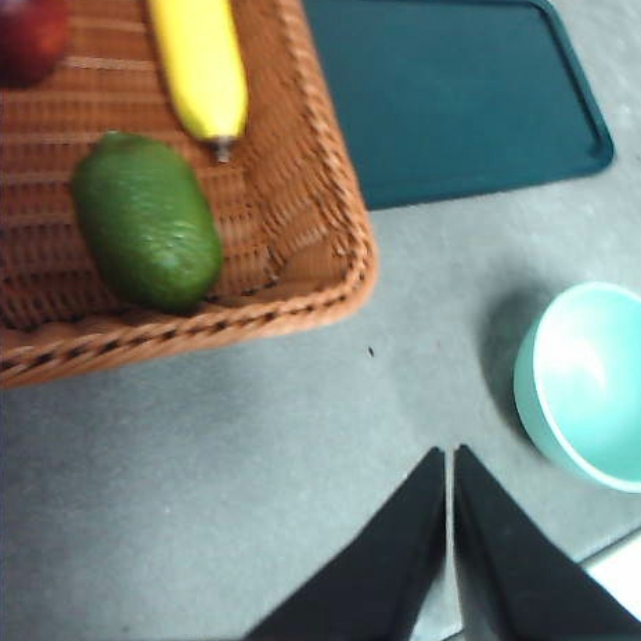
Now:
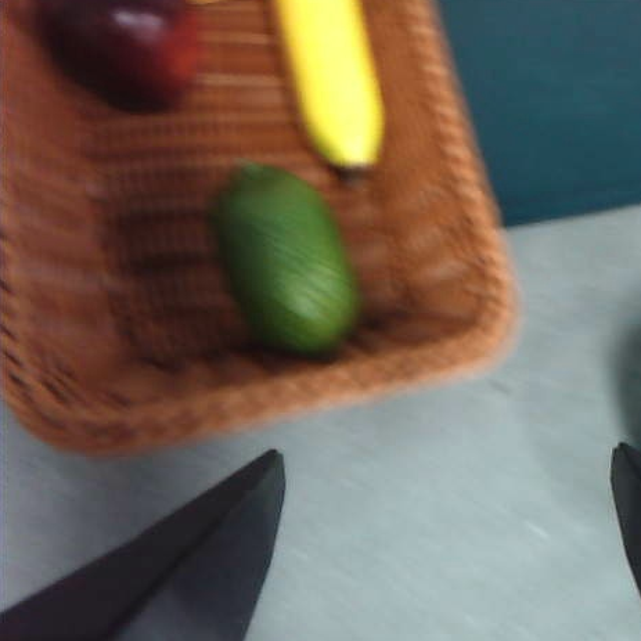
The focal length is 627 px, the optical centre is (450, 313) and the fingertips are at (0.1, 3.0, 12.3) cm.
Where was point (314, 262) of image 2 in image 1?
[177, 218]
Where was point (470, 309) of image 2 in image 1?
[337, 269]
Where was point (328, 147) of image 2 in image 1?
[197, 123]
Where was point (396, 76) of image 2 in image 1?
[263, 60]
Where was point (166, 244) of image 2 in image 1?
[30, 213]
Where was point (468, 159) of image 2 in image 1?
[334, 133]
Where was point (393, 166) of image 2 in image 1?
[262, 143]
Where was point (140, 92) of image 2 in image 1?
[7, 65]
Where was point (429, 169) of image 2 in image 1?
[297, 143]
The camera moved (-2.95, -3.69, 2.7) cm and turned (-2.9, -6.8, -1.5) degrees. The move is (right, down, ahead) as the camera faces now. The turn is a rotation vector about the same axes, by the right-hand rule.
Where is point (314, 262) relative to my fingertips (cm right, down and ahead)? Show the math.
Same point in image 1: (177, 218)
Lens distortion: small
With the camera's turn undone = (177, 218) rotated by (2.9, 6.8, 1.5) degrees = (262, 184)
Parallax in y = 184 - 262 = -78 px
Pixels from centre = 184 - 313 = -129 px
Depth = (focal length × move down - pixels from centre × move ahead) / parallax = (627 × (-3.69) - (-129) × 2.7) / (-78) = (-2313.63 - (-348.3)) / (-78) = -1965.33 / (-78) = 25.2 cm
Right of the camera = (x - centre x) × depth / focal length = (314 - 450) × 25.2 / 627 = -5.5 cm
Down from the camera = (y - centre y) × depth / focal length = (262 - 313) × 25.2 / 627 = -2.0 cm
Offset = (right, down, depth) - fingertips = (-5.5, -2.0, 25.2) - (0.1, 3.0, 12.3) = (-5.6, -5.0, 12.9) cm
If I closed now, would that point be between the fingertips? no
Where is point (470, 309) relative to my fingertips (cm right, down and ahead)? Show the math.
Same point in image 1: (337, 269)
Lens distortion: small
With the camera's turn undone = (337, 269) rotated by (2.9, 6.8, 1.5) degrees = (414, 236)
Parallax in y = 236 - 309 = -73 px
Pixels from centre = 236 - 313 = -77 px
Depth = (focal length × move down - pixels from centre × move ahead) / parallax = (627 × (-3.69) - (-77) × 2.7) / (-73) = (-2313.63 - (-207.9)) / (-73) = -2105.73 / (-73) = 28.8 cm
Right of the camera = (x - centre x) × depth / focal length = (470 - 450) × 28.8 / 627 = 0.9 cm
Down from the camera = (y - centre y) × depth / focal length = (309 - 313) × 28.8 / 627 = -0.2 cm
Offset = (right, down, depth) - fingertips = (0.9, -0.2, 28.8) - (0.1, 3.0, 12.3) = (0.8, -3.2, 16.5) cm
If I closed now, would that point be between the fingertips? no
